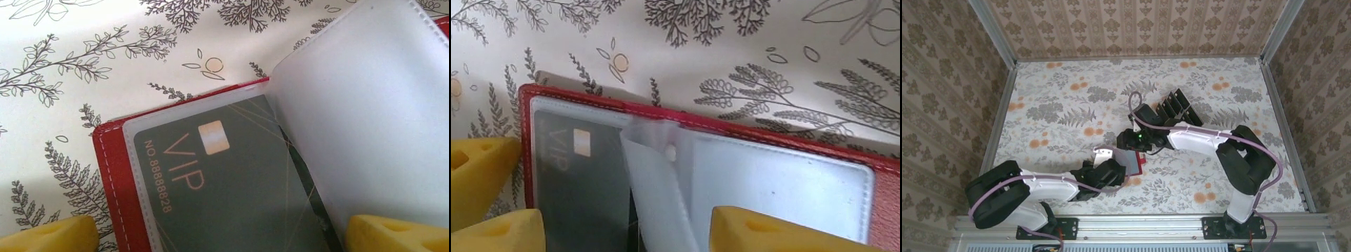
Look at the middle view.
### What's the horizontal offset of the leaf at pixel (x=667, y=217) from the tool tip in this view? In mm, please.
Right by 15 mm

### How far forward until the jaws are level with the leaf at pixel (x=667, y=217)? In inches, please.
1.6 in

